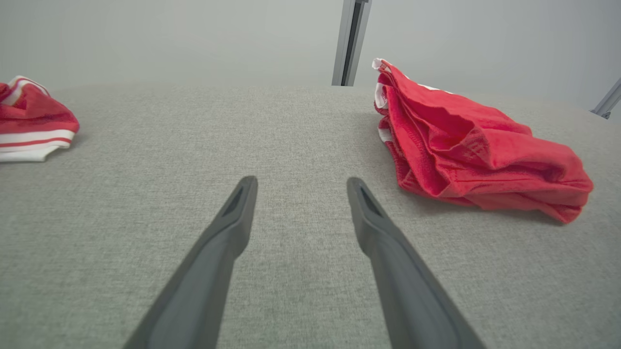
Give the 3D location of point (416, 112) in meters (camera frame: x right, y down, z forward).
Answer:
(0.086, -0.045, 0.191)

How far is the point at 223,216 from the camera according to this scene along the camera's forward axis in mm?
81

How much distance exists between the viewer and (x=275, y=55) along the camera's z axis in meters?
0.638

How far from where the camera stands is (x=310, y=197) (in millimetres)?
190

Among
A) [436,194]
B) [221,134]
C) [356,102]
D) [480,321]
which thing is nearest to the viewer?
[480,321]

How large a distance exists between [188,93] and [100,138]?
0.444 ft

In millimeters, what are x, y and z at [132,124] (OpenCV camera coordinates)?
(-197, -48, 259)

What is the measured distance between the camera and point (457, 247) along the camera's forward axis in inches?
6.60

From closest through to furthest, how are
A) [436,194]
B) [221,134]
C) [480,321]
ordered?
1. [480,321]
2. [436,194]
3. [221,134]

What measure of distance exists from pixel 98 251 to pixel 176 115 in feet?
0.584

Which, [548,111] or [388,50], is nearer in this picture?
[548,111]

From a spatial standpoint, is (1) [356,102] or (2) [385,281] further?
(1) [356,102]

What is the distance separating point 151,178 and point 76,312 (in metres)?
0.102

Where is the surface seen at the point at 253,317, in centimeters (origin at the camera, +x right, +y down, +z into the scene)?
(-3.1, 8.3, 13.0)

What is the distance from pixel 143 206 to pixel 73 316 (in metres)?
0.075

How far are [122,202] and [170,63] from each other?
1.924ft

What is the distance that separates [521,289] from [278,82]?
26.36 inches

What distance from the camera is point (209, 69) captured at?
64.2 centimetres

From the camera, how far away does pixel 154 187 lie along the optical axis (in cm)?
18.8

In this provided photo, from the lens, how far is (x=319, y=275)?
0.148m

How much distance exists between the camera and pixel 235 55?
626mm

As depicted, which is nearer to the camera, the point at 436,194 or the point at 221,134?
the point at 436,194

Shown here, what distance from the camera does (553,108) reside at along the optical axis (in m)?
0.392
